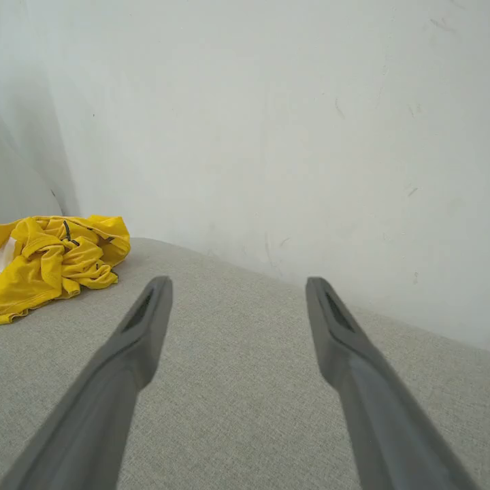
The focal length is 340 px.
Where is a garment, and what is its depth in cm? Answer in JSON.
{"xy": [45, 261], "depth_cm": 41.4}
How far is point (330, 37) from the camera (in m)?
0.456
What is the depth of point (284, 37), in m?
0.496
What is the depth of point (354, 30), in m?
0.435
